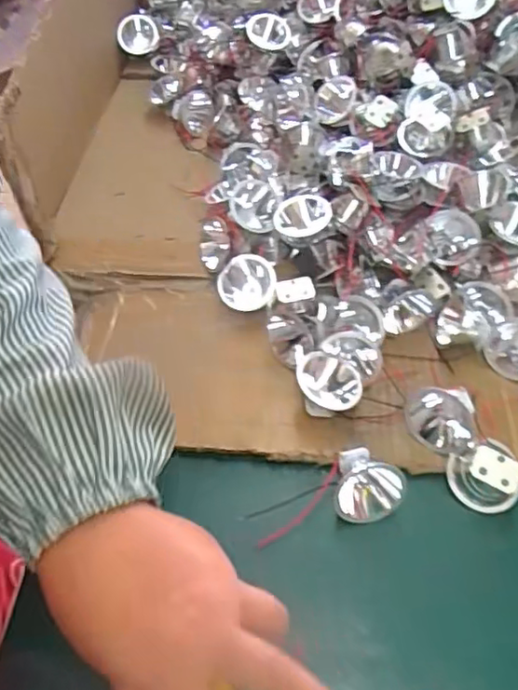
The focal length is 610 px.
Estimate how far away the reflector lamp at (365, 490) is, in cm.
37.0
